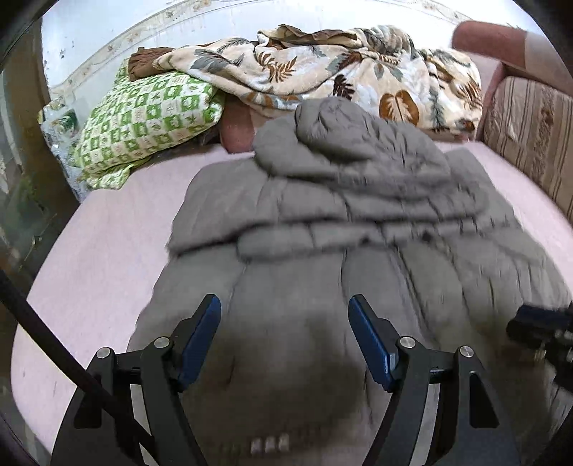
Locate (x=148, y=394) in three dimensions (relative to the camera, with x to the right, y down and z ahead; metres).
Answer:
(-0.041, 0.046, 0.044)

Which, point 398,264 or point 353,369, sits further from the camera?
point 398,264

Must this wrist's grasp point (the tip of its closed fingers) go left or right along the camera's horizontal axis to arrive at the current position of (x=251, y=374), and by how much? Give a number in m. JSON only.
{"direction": "left", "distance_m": 0.024}

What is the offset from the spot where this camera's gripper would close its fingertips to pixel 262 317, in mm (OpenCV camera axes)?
(-18, 27, 37)

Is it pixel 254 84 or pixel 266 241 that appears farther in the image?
pixel 254 84

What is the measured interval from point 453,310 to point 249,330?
6.89 inches

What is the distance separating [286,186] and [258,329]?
0.140 m

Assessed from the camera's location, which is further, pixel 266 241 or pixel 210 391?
pixel 266 241

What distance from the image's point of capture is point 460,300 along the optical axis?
0.147 metres

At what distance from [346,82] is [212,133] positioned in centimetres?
38.6

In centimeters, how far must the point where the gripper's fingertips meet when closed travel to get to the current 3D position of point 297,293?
5.2

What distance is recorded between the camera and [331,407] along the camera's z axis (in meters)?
0.111

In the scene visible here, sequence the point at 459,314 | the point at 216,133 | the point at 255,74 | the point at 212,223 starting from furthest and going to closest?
1. the point at 216,133
2. the point at 255,74
3. the point at 212,223
4. the point at 459,314

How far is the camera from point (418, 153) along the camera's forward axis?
0.786 ft

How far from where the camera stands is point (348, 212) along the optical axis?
20.1cm

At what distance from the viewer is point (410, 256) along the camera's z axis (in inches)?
7.75

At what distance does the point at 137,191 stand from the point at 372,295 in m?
0.525

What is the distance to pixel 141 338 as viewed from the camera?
153mm

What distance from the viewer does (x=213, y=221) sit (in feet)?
0.703

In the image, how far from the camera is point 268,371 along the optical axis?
5.32 inches

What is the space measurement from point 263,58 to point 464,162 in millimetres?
511

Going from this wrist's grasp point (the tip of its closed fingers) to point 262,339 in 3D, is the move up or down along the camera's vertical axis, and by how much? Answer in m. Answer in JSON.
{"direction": "down", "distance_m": 0.041}

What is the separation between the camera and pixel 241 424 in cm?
10.7

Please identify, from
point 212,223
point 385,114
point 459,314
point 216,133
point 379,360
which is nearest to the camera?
point 379,360

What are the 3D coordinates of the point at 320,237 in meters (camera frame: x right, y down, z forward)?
(0.032, -0.002, 0.204)

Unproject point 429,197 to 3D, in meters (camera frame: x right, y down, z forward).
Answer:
(0.157, -0.046, 0.200)

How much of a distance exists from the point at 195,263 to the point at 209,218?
49mm
